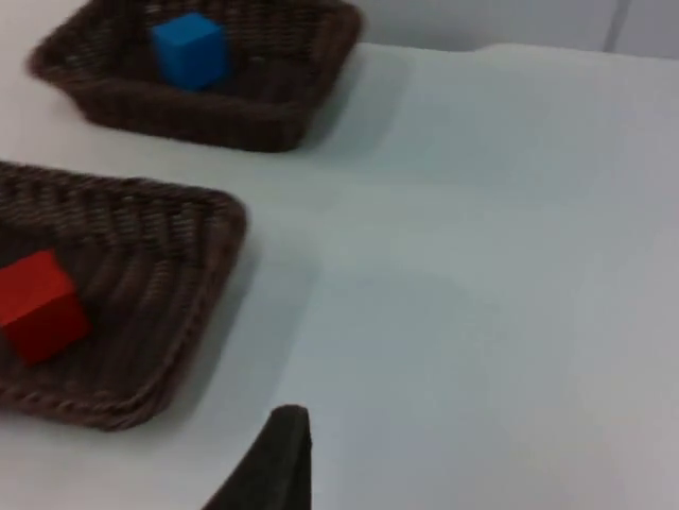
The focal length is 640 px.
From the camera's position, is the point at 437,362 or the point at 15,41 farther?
the point at 15,41

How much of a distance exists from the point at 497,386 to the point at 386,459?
93 millimetres

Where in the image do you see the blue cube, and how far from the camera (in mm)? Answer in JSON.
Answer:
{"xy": [191, 48], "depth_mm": 618}

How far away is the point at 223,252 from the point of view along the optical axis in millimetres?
443

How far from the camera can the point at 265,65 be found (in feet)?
2.249

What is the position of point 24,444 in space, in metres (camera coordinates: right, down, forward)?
(-0.204, 0.112, 0.426)

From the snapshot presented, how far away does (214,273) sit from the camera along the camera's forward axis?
17.02 inches

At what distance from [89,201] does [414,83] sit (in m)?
0.354

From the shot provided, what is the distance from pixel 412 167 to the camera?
592 millimetres

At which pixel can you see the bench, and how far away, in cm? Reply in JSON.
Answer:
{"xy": [479, 267], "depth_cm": 50.9}

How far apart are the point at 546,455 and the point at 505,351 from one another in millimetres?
79

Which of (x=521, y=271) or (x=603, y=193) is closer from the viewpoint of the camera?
(x=521, y=271)

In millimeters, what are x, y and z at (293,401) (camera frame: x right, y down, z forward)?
(-30, 87, 437)

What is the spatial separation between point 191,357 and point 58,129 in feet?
1.209

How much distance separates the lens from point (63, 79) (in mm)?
581

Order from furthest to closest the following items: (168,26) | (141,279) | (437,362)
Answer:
1. (168,26)
2. (141,279)
3. (437,362)

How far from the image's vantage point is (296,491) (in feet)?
0.295

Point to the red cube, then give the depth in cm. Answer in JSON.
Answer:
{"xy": [41, 307], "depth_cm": 42.5}

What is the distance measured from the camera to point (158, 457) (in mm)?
415

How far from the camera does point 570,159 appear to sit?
1.933 feet
